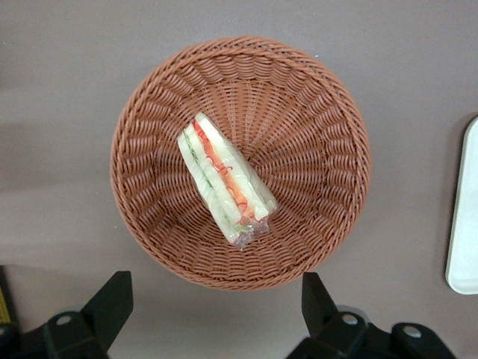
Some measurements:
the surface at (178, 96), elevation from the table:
1.8 centimetres
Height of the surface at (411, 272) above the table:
0.0 centimetres
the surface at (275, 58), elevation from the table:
5.7 centimetres
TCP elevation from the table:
22.7 centimetres
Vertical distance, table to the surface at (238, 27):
0.0 centimetres
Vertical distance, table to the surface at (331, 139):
2.2 centimetres
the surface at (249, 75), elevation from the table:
1.9 centimetres
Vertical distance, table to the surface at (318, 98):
3.6 centimetres
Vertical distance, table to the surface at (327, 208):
2.9 centimetres
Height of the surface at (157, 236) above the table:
3.9 centimetres
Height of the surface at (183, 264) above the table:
4.8 centimetres
